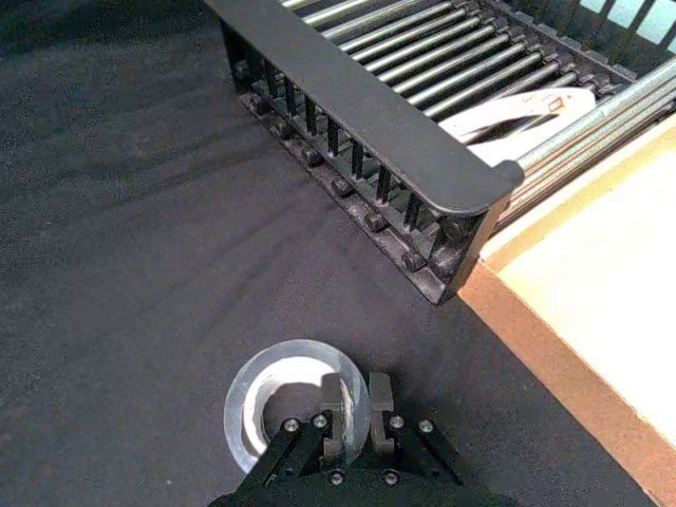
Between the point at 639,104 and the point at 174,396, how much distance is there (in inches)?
10.57

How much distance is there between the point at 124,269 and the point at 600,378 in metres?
0.24

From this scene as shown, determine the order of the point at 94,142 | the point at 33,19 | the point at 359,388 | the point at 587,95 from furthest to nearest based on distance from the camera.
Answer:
the point at 33,19, the point at 94,142, the point at 587,95, the point at 359,388

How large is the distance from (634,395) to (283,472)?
0.16 metres

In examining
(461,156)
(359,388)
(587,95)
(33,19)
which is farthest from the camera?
(33,19)

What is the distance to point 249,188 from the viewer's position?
26.2 centimetres

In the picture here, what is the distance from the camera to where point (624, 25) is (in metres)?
0.28

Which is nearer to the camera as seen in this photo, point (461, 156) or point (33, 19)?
point (461, 156)

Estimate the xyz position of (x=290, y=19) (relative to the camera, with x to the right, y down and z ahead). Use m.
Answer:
(-0.025, -0.121, 0.208)

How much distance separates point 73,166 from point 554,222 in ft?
0.99

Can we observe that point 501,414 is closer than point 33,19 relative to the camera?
Yes

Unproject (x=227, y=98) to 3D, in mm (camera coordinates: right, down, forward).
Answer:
(-85, -121, 311)

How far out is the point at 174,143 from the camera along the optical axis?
0.29 meters

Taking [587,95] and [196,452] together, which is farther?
[587,95]

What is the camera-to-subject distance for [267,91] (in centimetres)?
28.3

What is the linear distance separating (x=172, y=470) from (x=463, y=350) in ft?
0.47

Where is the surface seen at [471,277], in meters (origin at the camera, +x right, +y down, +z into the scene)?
(0.064, 0.009, 0.202)

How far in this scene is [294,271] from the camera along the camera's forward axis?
0.753 feet

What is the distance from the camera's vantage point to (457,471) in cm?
13.5

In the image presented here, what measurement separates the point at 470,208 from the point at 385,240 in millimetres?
95

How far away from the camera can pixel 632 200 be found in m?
0.25

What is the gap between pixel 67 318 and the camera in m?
0.22

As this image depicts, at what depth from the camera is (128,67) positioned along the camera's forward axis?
33.5 centimetres
